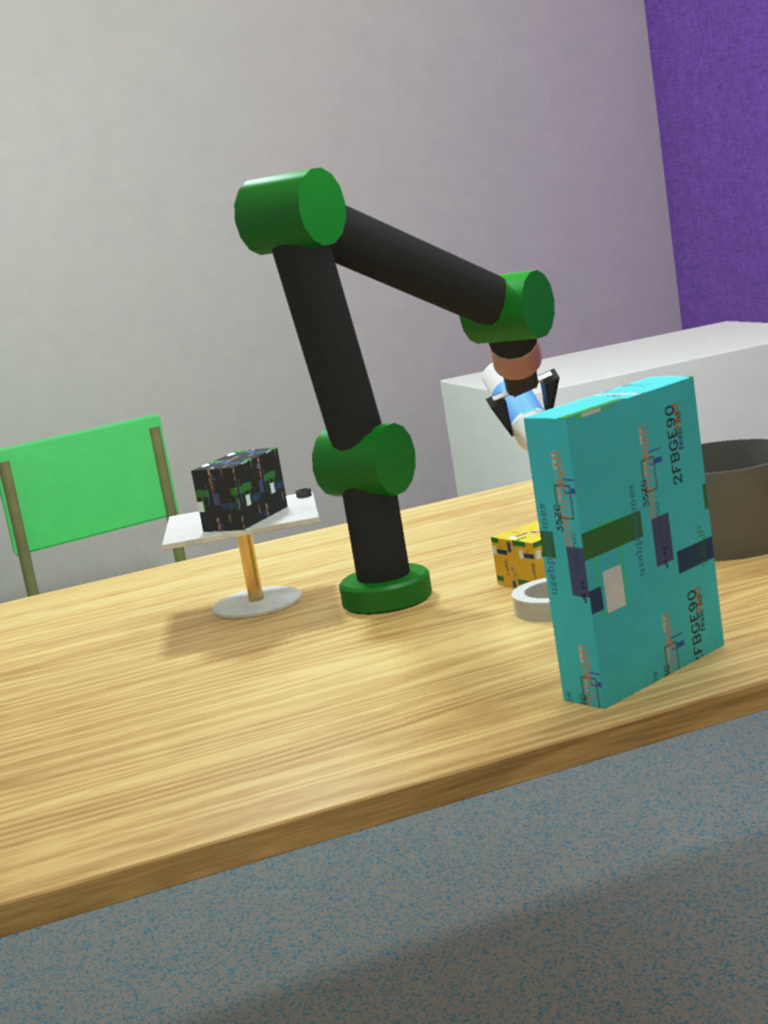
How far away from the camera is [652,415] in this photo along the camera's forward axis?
1.358 metres

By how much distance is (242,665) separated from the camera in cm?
165.9

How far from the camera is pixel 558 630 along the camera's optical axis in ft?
4.450

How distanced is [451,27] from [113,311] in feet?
4.941

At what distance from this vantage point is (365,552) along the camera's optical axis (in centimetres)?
178.3

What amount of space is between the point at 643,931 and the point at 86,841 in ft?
4.566

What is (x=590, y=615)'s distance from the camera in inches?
51.90

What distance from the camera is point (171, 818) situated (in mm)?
1253

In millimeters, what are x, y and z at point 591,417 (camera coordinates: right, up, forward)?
(194, 88, 1300)

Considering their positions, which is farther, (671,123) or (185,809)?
(671,123)

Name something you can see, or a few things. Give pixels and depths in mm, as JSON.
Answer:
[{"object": "box", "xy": [239, 489], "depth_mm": 1793}]

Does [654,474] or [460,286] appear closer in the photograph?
[654,474]

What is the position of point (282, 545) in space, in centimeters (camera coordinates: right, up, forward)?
(-16.4, -5.4, 224.4)

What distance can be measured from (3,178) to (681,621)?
3.116 metres

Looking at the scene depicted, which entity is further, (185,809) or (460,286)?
(460,286)

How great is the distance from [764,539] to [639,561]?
0.453m

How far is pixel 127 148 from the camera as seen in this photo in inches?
163.08

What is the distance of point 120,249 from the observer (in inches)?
164.05
